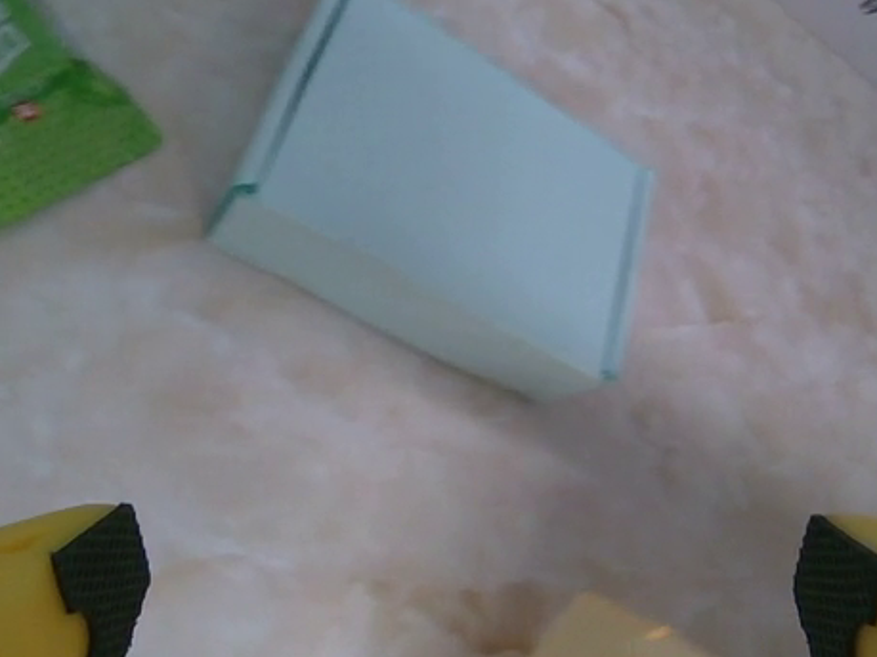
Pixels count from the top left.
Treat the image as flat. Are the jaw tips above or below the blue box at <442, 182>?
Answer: below
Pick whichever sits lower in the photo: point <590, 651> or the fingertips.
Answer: point <590, 651>
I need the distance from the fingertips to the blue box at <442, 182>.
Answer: 7.2 inches
